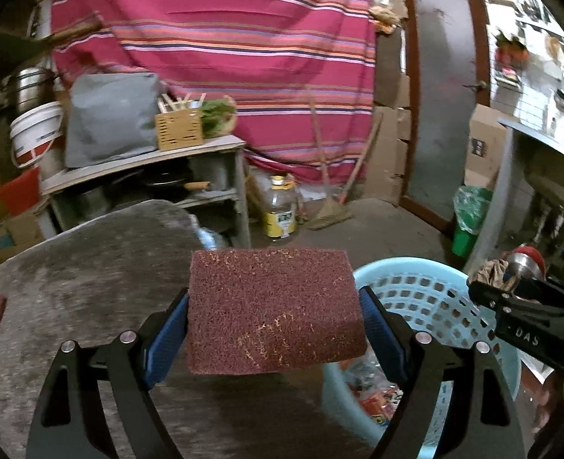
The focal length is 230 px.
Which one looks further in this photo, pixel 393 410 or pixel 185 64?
pixel 185 64

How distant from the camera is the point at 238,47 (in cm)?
85.9

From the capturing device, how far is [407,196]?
147.3 cm

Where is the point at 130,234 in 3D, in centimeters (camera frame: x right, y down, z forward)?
(-25.4, 0.9, 33.2)

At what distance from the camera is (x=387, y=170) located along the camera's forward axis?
1519 mm

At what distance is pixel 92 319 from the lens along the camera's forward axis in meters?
0.186

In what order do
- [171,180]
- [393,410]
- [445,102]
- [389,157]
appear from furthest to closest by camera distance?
[389,157]
[445,102]
[171,180]
[393,410]

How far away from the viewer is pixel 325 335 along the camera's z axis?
0.323 feet

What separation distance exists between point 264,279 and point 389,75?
170.2cm

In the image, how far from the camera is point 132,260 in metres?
0.277

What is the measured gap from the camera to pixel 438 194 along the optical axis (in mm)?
1244

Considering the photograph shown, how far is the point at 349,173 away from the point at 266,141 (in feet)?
2.007

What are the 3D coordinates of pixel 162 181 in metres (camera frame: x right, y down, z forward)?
(-0.410, -0.166, 0.721)

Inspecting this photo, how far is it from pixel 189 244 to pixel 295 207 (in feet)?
2.967

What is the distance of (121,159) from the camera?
0.651 meters

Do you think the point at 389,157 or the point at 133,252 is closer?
the point at 133,252

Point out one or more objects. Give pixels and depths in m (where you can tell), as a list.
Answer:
- grey bench [67, 291]
- pale blue basket [418, 291]: 0.284 m

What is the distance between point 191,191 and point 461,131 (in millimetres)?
1439
